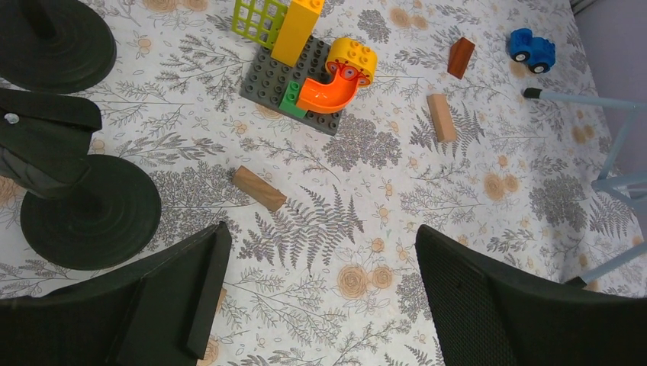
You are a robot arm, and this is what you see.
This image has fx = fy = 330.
Which object, the spot at pixel (262, 335) or the spot at pixel (626, 246), has more distance to the camera?
(a) the spot at pixel (626, 246)
(b) the spot at pixel (262, 335)

(a) the spot at pixel (626, 246)

camera to the spot at pixel (492, 347) longer than camera to the spot at pixel (255, 191)?
(a) Yes
(b) No

(b) No

How far is the spot at pixel (626, 246) from the spot at pixel (291, 197)?
(a) 64.8 centimetres
(b) 107.9 centimetres

(a) 64.8 centimetres

Which is closest to the camera between the spot at pixel (326, 66) and the spot at pixel (504, 149)?
(a) the spot at pixel (504, 149)
(b) the spot at pixel (326, 66)

(b) the spot at pixel (326, 66)

